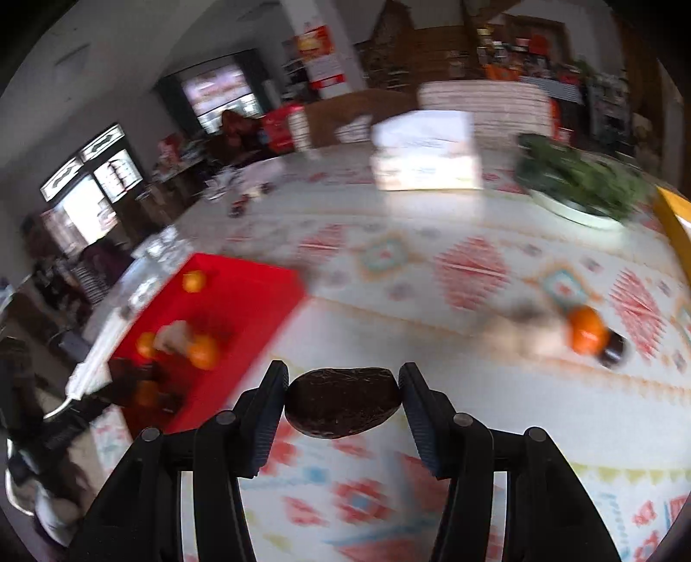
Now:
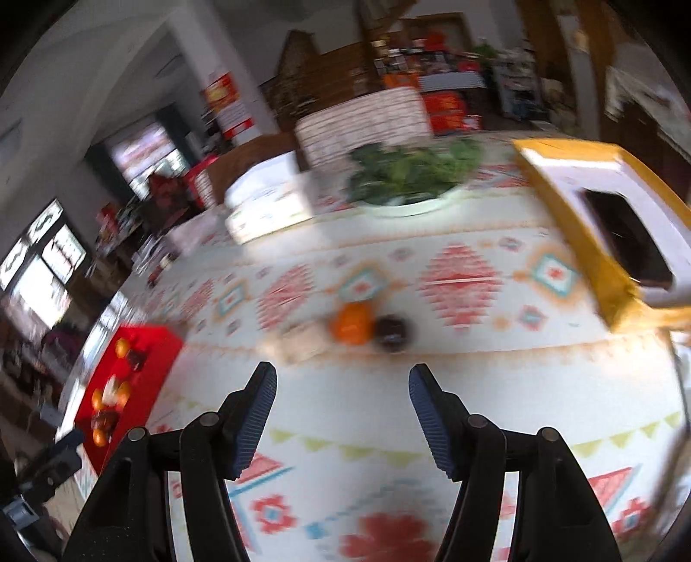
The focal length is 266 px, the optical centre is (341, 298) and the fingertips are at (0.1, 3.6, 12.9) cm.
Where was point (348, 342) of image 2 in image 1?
[577, 349]
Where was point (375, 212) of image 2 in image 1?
[550, 208]
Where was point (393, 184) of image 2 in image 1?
[576, 188]
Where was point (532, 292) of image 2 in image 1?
[679, 338]
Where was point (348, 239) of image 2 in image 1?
[529, 227]
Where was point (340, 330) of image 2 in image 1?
[576, 335]
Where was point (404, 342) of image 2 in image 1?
[621, 361]
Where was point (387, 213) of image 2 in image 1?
[563, 213]
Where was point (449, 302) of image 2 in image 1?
[636, 329]
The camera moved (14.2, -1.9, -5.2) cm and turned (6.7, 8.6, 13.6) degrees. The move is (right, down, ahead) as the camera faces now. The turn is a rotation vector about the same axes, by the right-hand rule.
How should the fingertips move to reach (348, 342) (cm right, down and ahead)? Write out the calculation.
Same point in image 1: (577, 349)
Lens distortion: too large to triangulate
Estimated depth: about 19.7 cm
Right of the camera = (x - centre x) * depth / focal length = (348 - 341) * 19.7 / 266 = 0.5 cm
Down from the camera = (y - centre y) * depth / focal length = (342 - 298) * 19.7 / 266 = 3.3 cm
From the fingertips = (right, down, depth) - fingertips = (0.5, 3.3, 19.7) - (0.1, 3.6, 12.9) = (0.4, -0.3, 6.8) cm
Between the fingers? no
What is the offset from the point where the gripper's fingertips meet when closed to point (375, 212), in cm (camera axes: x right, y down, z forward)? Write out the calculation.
Same point in image 1: (550, 208)
Lens distortion: too large to triangulate
Estimated depth: about 32.1 cm
Right of the camera: about 4.3 cm
Down from the camera: about -10.8 cm
From the fingertips = (right, down, depth) - fingertips = (4.3, -10.8, 32.1) - (0.1, 3.6, 12.9) = (4.2, -14.4, 19.2) cm
Between the fingers? no
